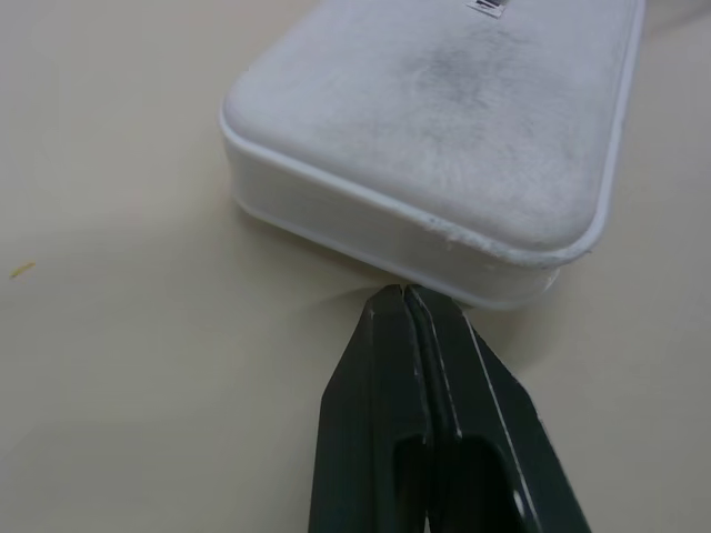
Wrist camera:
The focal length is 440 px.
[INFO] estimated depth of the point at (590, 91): 10 centimeters
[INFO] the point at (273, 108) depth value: 9 centimeters
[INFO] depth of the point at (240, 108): 9 centimeters
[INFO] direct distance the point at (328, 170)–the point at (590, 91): 7 centimeters
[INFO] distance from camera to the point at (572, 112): 10 centimeters
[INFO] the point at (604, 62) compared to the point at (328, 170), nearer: the point at (328, 170)
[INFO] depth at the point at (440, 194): 8 centimeters
